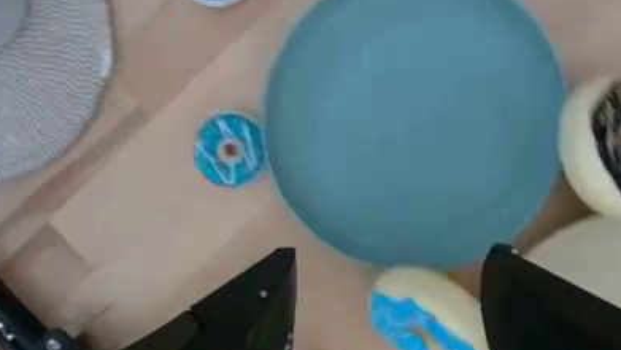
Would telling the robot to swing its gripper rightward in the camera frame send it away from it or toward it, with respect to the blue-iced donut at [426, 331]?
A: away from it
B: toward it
B
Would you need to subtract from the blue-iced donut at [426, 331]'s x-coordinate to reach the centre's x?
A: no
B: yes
B
